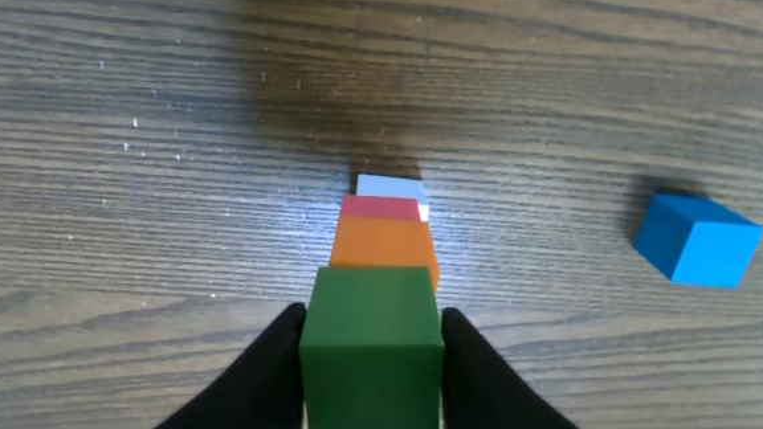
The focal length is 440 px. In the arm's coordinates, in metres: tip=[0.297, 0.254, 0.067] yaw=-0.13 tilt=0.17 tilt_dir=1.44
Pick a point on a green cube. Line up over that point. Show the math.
Green cube: at (371, 321)
Where the gripper would land: (373, 328)
Offset right in the picture ≈ 0.000 m
Offset up in the picture ≈ 0.010 m
Picture right, in the arm's axes = (cos(yaw), sin(yaw)) = (cos(-0.13), sin(-0.13)) = (0.992, -0.130)
Picture up, in the arm's axes = (-sin(yaw), cos(yaw)) = (0.130, 0.992)
Move = offset right * picture right + offset up * picture up = 0.000 * (0.992, -0.130) + 0.010 * (0.130, 0.992) = (0.001, 0.010) m
Target = tip + move = (0.297, 0.254) + (0.001, 0.010) = (0.298, 0.264) m
Length of the move = sqrt(0.001^2 + 0.010^2) = 0.010 m
Lined up before moving (within 0.02 m)? 0.010 < 0.02, so yes
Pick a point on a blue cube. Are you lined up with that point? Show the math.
Blue cube: at (696, 235)
Where the gripper would land: (373, 328)
Offset right in the picture ≈ 0.115 m
Offset up in the picture ≈ 0.001 m
Picture right, in the arm's axes = (cos(yaw), sin(yaw)) = (cos(-0.13), sin(-0.13)) = (0.992, -0.130)
Picture up, in the arm's axes = (-sin(yaw), cos(yaw)) = (0.130, 0.992)
Move = offset right * picture right + offset up * picture up = 0.115 * (0.992, -0.130) + 0.001 * (0.130, 0.992) = (0.114, -0.014) m
Target = tip + move = (0.297, 0.254) + (0.114, -0.014) = (0.411, 0.240) m
Length of the move = sqrt(0.114^2 + (-0.014)^2) = 0.115 m
Lined up (within 0.02 m)? 0.115 >= 0.02, so no
